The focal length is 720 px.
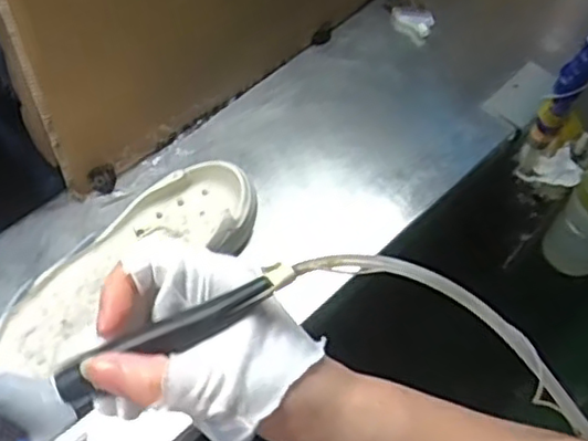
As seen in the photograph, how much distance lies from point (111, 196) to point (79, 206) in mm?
30

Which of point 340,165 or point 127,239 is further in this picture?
point 340,165

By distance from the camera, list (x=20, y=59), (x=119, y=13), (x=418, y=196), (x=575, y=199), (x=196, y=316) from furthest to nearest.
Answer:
(x=575, y=199)
(x=418, y=196)
(x=119, y=13)
(x=20, y=59)
(x=196, y=316)

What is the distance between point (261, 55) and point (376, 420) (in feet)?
1.555

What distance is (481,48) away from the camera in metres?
0.837

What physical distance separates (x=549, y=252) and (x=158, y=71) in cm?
49.8

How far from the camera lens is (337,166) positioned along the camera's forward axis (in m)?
0.696

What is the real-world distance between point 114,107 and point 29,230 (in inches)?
5.19

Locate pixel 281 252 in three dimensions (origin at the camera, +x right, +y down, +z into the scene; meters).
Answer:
(-0.012, 0.029, 0.645)

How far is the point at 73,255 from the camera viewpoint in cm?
58.3

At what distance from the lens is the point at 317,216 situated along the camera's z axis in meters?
0.667

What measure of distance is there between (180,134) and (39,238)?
0.168 m

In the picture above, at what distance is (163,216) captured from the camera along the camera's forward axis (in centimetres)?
61.6

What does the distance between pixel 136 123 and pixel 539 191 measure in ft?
1.410

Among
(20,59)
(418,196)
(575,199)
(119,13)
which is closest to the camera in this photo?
(20,59)

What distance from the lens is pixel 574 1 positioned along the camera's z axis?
90.3cm

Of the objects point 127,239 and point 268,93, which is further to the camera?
point 268,93

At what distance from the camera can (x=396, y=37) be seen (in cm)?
80.1

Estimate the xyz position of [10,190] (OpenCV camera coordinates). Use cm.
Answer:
(-29.2, -3.1, 72.7)

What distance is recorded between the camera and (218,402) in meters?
0.298

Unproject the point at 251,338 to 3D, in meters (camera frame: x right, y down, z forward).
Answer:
(-0.018, 0.051, 0.310)

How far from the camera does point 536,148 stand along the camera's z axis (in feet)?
2.462
